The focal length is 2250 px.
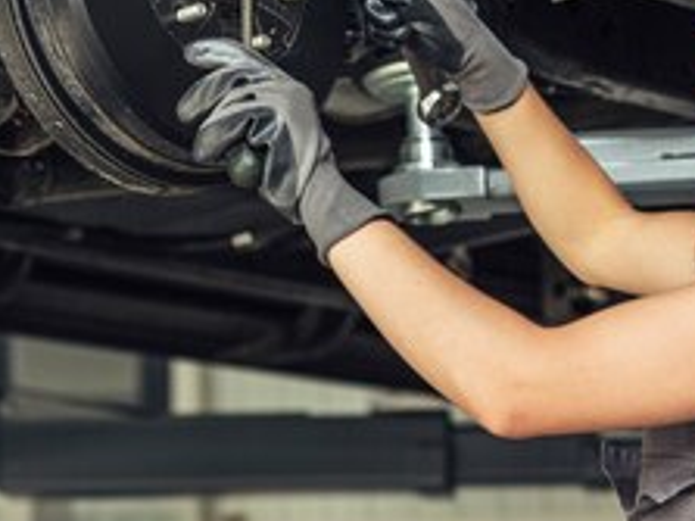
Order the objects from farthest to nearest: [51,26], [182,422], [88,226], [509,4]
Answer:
1. [182,422]
2. [88,226]
3. [509,4]
4. [51,26]

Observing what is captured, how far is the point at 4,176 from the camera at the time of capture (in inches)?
83.2

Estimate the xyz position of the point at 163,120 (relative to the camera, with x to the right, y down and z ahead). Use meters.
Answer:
(-0.12, -0.09, 1.46)

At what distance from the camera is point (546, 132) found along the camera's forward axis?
1.58 metres

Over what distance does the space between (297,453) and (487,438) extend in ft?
0.93

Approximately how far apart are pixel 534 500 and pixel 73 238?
415 centimetres

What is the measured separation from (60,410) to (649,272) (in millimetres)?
2819

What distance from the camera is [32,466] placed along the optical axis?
3.37 metres

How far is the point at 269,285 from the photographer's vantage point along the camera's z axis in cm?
268

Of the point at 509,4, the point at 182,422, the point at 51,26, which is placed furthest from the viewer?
the point at 182,422

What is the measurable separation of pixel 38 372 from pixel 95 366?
0.88 ft

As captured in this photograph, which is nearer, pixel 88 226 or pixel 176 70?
pixel 176 70

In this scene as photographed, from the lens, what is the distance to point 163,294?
314 cm

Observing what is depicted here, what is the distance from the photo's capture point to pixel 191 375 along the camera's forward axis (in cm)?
682

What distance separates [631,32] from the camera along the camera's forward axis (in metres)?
2.03

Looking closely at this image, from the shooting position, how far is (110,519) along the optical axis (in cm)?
684

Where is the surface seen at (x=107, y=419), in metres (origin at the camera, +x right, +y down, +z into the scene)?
(-0.37, 0.25, 3.47)

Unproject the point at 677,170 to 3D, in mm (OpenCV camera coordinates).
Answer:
(253, -69, 1748)

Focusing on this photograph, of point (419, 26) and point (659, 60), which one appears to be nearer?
point (419, 26)

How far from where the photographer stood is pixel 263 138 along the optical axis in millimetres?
1390

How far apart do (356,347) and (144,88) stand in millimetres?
2021

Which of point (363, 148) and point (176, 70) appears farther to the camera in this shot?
point (363, 148)

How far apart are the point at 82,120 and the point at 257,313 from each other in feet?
5.92
